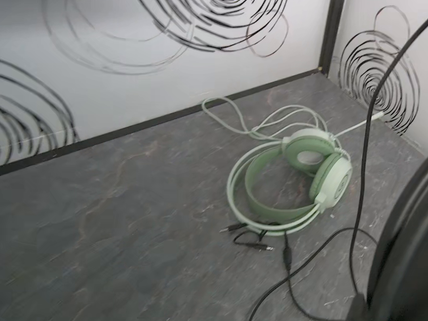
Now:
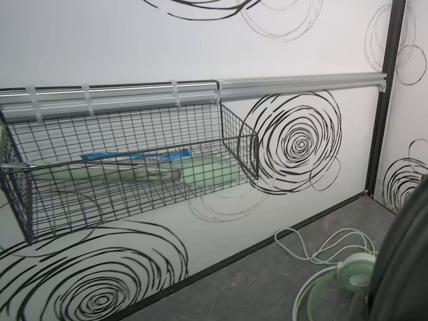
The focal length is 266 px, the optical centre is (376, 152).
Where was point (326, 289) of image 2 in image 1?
[269, 165]
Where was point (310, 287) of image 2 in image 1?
[249, 161]
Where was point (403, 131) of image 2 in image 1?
out of view
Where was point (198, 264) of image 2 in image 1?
[93, 127]
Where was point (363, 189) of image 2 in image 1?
[316, 66]
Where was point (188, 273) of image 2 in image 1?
[78, 136]
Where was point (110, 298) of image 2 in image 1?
out of view
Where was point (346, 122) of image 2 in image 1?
out of view
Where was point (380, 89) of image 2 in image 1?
out of view
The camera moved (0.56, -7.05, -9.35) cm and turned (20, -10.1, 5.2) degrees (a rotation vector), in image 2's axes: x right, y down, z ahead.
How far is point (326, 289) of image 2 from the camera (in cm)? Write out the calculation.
In image 1: (269, 165)
Lens distortion: small, but non-square pixels can throw off triangulation
Depth ≈ 65.1 cm
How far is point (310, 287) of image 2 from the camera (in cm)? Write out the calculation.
In image 1: (249, 161)
Lens distortion: small, but non-square pixels can throw off triangulation
Depth ≈ 65.0 cm
